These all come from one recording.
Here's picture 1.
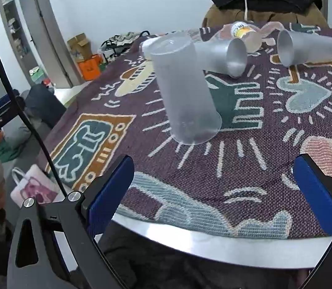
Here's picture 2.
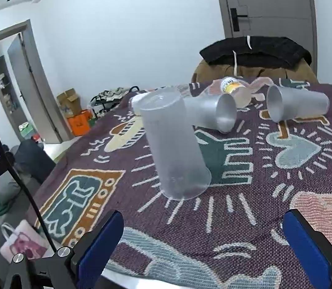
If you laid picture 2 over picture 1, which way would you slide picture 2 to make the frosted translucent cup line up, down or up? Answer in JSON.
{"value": "up"}
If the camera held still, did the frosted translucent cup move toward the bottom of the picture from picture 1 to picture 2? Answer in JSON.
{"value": "yes"}
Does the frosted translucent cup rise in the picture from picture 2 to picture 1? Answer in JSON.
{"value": "yes"}
